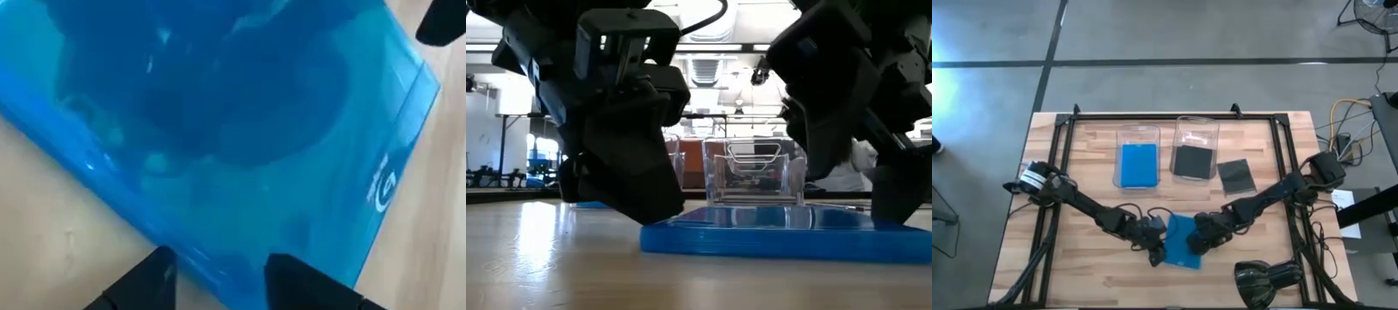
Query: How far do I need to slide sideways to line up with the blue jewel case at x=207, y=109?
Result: 0.3 centimeters to the left
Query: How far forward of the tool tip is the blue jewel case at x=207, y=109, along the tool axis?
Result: 3.5 centimeters
